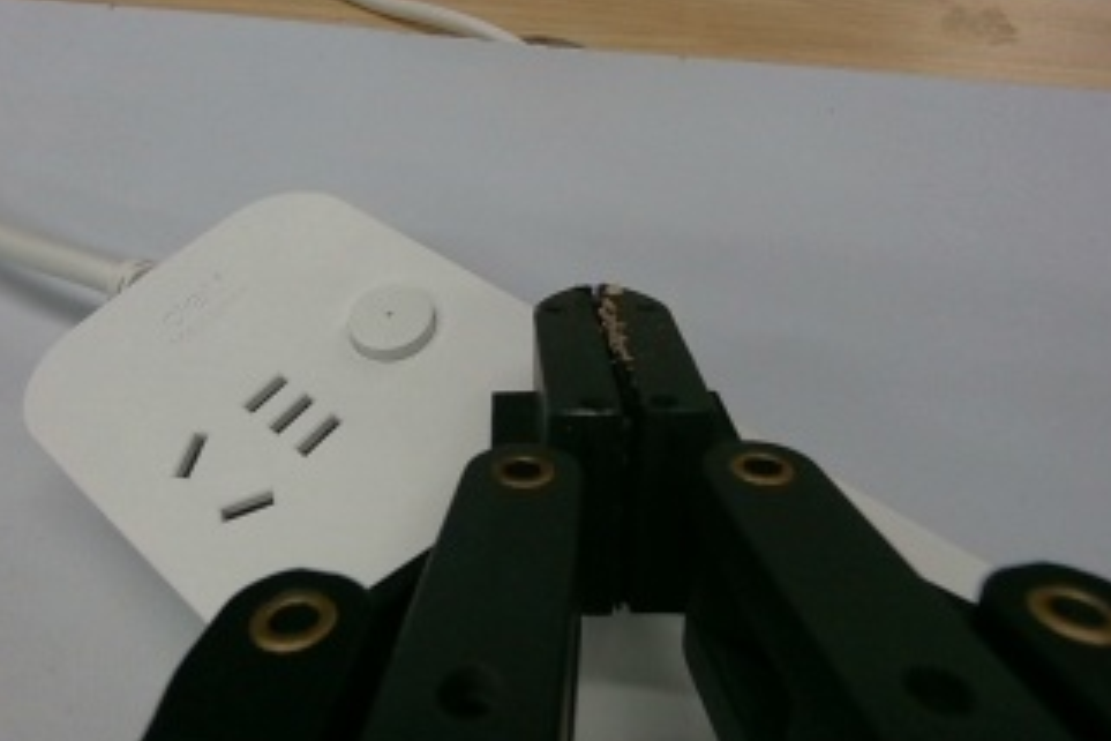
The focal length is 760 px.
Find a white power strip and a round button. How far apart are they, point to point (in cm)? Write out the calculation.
White power strip: at (257, 406), depth ≈ 11.6 cm
Round button: at (389, 323), depth ≈ 12.2 cm
Gap in the image plane ≈ 2.3 cm
Depth gap = 12.2 - 11.6 = 0.6 cm
Straight-line distance = √(gap in the image plane² + depth gap²) = √(2.3² + 0.6²) = 2.4 cm
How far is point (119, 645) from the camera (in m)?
0.126
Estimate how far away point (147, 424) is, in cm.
11.6
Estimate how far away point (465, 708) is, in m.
0.050
